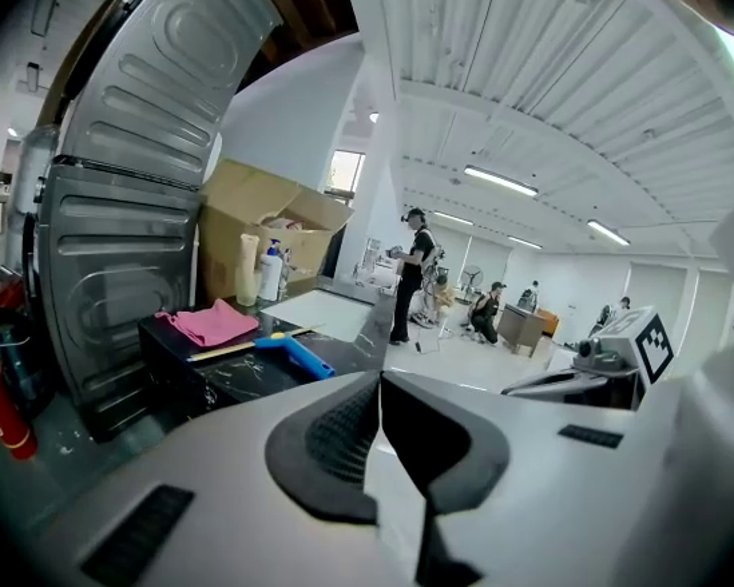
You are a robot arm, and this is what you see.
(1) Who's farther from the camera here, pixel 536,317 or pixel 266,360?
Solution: pixel 536,317
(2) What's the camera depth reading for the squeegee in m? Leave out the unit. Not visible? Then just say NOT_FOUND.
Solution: 0.346
